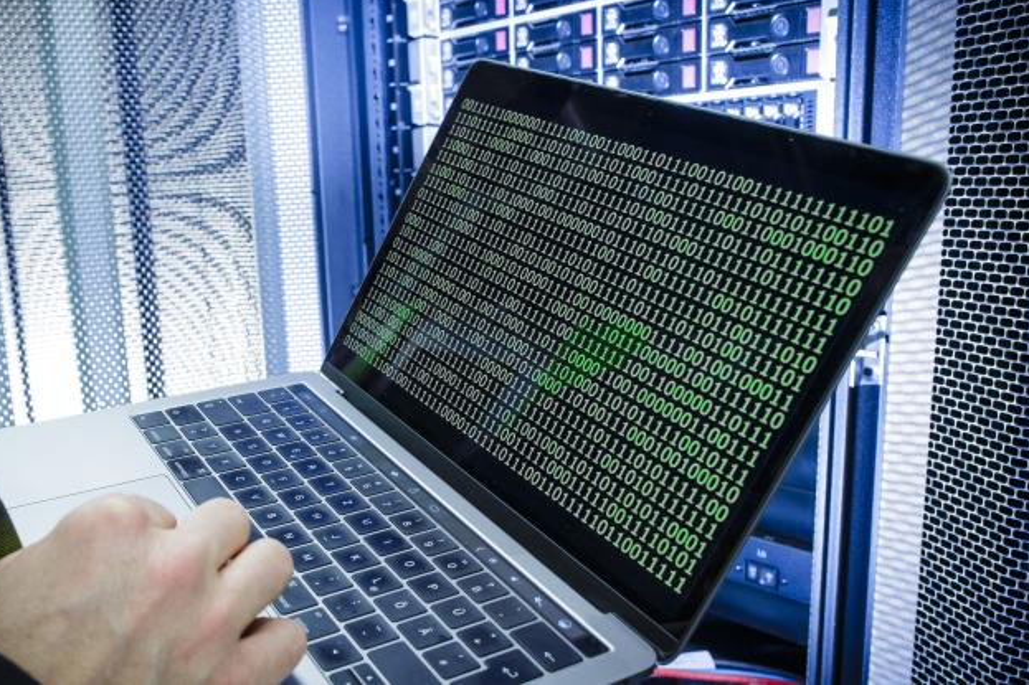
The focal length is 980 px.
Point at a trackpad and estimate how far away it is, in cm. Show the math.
Location: (61, 505)
Edges: (12, 520), (175, 489)
Apparent span = √((175 - 12)² + (520 - 489)²) = 166 px
True span ≈ 7.7 cm
Depth = focal length · true span / apparent span = 980 · 7.7 / 166 = 45.5 cm
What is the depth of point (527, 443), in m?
0.427
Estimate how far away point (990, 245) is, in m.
0.356
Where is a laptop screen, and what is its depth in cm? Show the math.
Location: (626, 312)
Edges: (334, 367), (914, 243)
Apparent span = √((914 - 334)² + (367 - 243)²) = 593 px
True span ≈ 24.2 cm
Depth = focal length · true span / apparent span = 980 · 24.2 / 593 = 40.0 cm
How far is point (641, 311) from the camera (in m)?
0.398
